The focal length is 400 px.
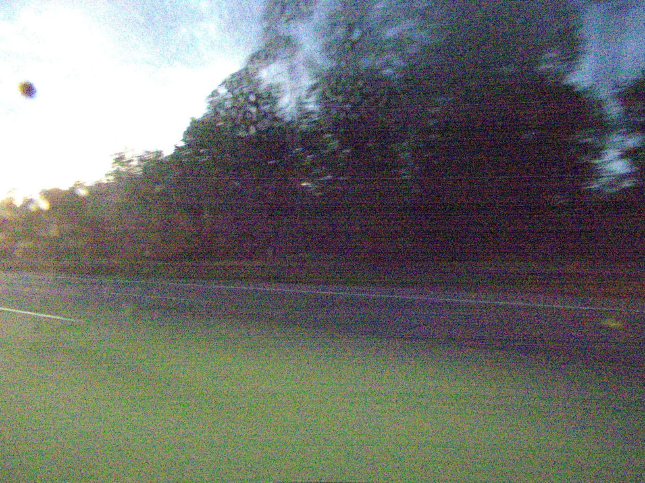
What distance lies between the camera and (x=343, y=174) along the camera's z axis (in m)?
39.5

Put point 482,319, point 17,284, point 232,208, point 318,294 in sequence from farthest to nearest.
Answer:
point 232,208
point 17,284
point 318,294
point 482,319

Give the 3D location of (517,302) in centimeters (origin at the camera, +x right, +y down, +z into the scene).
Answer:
(562, 171, 1135)

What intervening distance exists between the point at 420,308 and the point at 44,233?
8076 centimetres

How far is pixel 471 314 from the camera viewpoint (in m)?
9.39

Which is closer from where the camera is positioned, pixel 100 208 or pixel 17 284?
pixel 17 284

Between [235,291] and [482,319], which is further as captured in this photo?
[235,291]

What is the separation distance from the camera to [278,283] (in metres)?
18.9

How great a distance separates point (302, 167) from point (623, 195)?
46.9m

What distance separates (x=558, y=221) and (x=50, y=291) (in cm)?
4213

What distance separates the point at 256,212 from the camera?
45989 mm

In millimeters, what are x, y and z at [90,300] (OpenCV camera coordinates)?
(-7195, 1773, 12299)

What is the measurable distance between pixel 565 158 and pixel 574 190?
7438mm

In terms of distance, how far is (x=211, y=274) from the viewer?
74.4 feet

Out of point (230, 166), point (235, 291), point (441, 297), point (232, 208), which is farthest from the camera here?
point (232, 208)

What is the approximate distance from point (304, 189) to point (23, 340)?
34866 millimetres

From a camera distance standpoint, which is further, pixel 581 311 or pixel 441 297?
pixel 441 297

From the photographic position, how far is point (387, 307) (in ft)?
34.9

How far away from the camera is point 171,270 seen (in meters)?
27.7

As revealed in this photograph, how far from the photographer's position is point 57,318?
9043 mm

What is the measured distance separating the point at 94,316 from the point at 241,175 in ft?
129

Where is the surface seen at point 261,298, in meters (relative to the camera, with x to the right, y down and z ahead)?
(-2.00, 1.78, 12.90)

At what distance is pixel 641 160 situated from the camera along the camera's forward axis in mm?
54574
